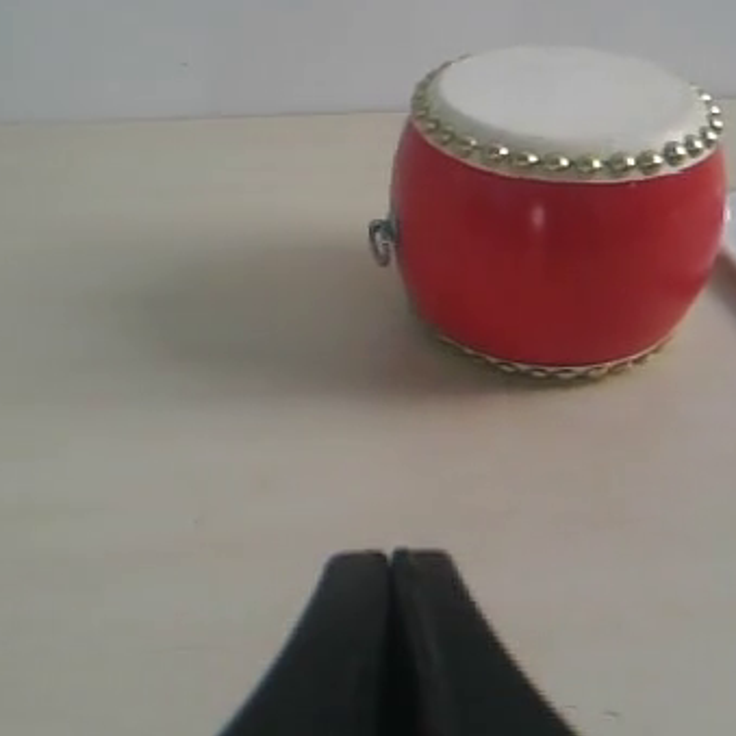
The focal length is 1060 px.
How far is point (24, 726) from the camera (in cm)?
30.5
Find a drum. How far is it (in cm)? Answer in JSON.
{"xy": [552, 229], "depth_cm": 39.0}
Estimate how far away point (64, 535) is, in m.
0.365
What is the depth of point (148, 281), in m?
0.502
